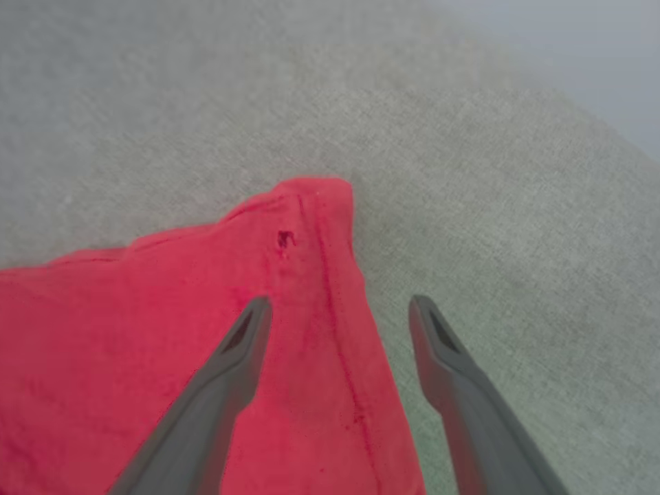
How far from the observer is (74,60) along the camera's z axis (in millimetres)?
185

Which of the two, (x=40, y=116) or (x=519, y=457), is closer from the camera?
(x=519, y=457)

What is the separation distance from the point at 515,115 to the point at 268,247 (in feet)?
0.511

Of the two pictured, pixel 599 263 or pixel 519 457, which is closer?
pixel 519 457

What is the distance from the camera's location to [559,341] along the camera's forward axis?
0.162 m

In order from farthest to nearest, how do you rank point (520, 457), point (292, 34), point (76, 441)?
point (292, 34) → point (76, 441) → point (520, 457)

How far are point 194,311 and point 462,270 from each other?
0.127m

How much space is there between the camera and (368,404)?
0.148 m

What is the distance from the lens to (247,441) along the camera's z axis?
0.474 ft

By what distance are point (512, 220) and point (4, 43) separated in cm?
30.0

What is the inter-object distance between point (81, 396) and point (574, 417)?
8.64 inches

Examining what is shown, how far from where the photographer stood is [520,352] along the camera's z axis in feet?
0.524

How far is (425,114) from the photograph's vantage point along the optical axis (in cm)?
18.7

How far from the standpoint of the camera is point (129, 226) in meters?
0.165

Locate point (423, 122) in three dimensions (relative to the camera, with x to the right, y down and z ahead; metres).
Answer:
(0.051, -0.068, 0.186)

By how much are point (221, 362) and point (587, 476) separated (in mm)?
175

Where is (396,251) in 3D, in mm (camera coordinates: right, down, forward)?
(33, 2, 167)

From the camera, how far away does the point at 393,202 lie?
17.3 cm

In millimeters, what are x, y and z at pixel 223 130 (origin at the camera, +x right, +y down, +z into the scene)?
(-55, -61, 178)

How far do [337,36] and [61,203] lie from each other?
0.566 ft

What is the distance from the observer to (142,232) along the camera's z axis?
6.49 inches

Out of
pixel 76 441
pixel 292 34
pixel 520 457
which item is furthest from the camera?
pixel 292 34
